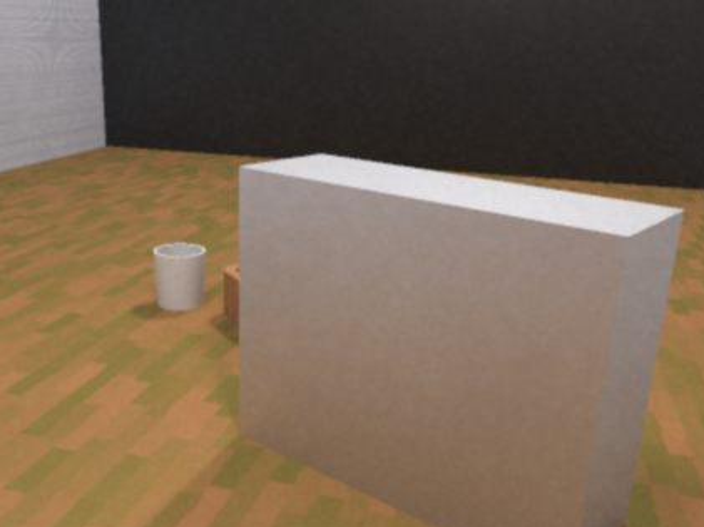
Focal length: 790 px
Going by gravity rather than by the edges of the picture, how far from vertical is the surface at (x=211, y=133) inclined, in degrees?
0
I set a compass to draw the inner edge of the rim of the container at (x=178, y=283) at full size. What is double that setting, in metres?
0.031
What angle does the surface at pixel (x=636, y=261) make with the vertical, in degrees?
0
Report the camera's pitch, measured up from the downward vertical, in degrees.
74
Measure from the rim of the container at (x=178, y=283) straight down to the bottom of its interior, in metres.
0.034
